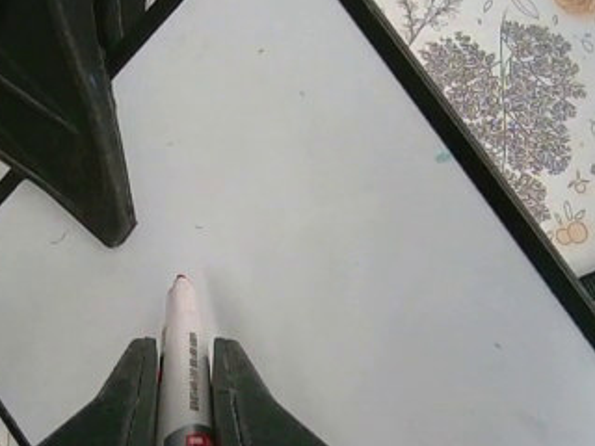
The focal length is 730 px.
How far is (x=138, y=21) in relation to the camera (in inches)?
8.01

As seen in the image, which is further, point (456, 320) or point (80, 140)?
point (80, 140)

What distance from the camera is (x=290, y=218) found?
0.199 metres

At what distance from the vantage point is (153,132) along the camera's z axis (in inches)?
8.29

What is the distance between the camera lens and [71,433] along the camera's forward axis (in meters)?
0.091

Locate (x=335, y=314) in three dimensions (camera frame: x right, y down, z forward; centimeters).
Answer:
(1.0, 2.5, 19.9)

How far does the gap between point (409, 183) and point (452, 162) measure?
0.011 meters

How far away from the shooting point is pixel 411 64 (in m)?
0.179

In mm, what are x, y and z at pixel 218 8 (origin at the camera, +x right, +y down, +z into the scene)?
(-21, -56, 193)

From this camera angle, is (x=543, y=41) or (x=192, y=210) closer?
(x=192, y=210)

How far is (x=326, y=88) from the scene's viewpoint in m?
0.187

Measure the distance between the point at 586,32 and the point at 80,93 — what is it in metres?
0.316

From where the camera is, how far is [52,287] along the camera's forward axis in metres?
0.241

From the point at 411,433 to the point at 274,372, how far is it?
41mm

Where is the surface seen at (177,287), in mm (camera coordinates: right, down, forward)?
(-29, 16, 175)

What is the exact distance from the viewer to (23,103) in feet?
0.706

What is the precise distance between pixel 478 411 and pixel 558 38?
0.291 metres

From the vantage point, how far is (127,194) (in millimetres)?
217

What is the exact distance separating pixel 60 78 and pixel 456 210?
0.381 ft

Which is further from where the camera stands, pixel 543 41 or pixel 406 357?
pixel 543 41

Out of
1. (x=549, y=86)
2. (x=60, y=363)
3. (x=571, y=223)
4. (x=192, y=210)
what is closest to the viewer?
(x=192, y=210)

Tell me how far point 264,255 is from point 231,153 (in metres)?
0.030

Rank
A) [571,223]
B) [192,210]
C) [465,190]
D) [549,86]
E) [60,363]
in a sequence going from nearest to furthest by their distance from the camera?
1. [465,190]
2. [192,210]
3. [60,363]
4. [571,223]
5. [549,86]
